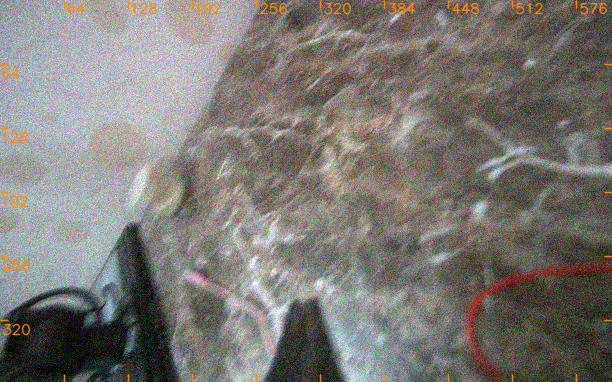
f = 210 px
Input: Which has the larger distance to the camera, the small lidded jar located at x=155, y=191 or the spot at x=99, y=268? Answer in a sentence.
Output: The spot at x=99, y=268 lies farther out.
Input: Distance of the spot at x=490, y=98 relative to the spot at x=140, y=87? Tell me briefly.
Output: ~0.647 meters
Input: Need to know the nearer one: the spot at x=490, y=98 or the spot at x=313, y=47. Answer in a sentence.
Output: The spot at x=490, y=98 is nearer the lens.
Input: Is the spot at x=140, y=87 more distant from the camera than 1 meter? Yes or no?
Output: No
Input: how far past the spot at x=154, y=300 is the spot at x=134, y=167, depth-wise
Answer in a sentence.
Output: The spot at x=134, y=167 is farther by 0.164 meters.
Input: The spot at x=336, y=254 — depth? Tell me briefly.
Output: Somewhere near 0.216 meters.
